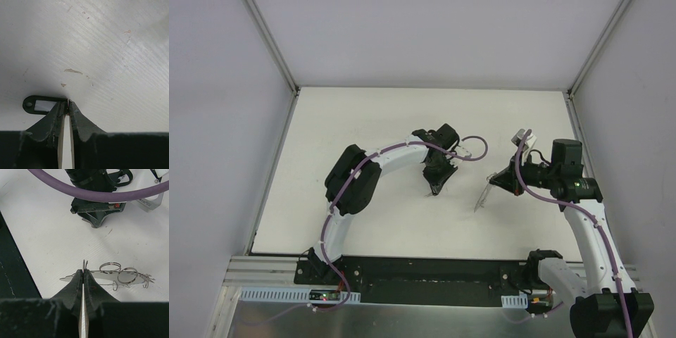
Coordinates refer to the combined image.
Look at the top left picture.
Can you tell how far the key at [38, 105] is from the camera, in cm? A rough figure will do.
Estimated at 15cm.
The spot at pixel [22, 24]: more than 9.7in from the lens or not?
No
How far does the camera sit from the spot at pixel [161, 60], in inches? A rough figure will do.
6in or so.
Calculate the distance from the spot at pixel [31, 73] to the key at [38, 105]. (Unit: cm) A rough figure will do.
Roughly 4cm.
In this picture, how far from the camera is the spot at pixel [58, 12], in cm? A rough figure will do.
Looks like 11cm.
